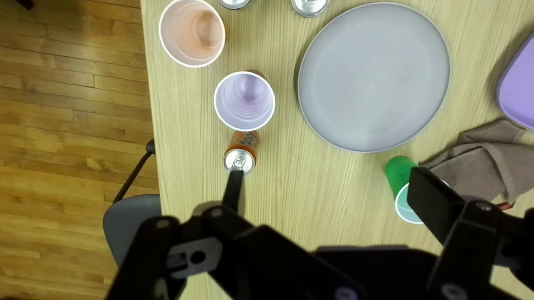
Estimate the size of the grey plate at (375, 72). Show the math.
Real span ≈ 26.1 cm
Edge pixels: (328, 24), (420, 130)
Span in the image = √((420 - 328)² + (130 - 24)²) = 140 px
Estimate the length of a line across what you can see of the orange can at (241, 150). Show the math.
Real span ≈ 5.2 cm
Edge pixels: (227, 148), (257, 154)
Span in the image = √((257 - 227)² + (154 - 148)²) = 31 px
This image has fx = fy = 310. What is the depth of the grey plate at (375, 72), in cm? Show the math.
Distance = focal length · real span / span in the image = 310 · 26.1 / 140 = 57.8 cm
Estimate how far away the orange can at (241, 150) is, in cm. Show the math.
Distance = focal length · real span / span in the image = 310 · 5.2 / 31 = 52.0 cm
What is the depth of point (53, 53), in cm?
136.7
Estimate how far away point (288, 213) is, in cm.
66.7
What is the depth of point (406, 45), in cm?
52.1
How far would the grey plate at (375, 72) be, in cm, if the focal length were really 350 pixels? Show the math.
Distance = focal length · real span / span in the image = 350 · 26.1 / 140 = 65.2 cm
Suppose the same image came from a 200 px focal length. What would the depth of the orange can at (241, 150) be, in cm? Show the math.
Distance = focal length · real span / span in the image = 200 · 5.2 / 31 = 33.5 cm
